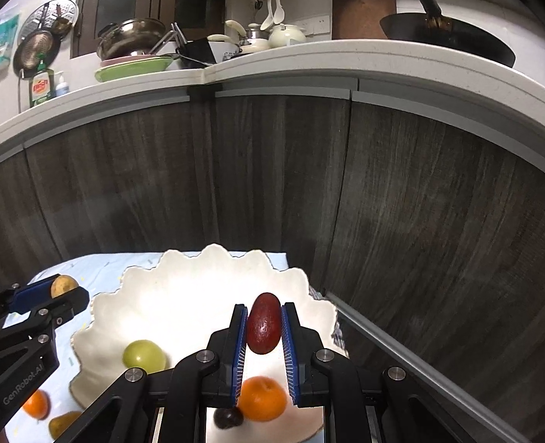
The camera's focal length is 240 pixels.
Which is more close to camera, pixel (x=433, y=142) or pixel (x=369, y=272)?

pixel (x=433, y=142)

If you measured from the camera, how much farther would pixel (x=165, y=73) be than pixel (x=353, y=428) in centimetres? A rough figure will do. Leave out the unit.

36

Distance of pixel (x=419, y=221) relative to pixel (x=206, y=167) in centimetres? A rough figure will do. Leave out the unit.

50

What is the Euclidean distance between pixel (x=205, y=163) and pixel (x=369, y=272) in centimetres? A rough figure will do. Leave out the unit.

47

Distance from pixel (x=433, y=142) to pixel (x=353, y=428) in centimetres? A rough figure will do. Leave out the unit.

25

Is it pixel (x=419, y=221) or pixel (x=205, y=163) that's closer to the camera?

pixel (x=419, y=221)

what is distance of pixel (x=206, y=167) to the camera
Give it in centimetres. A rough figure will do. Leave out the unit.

59

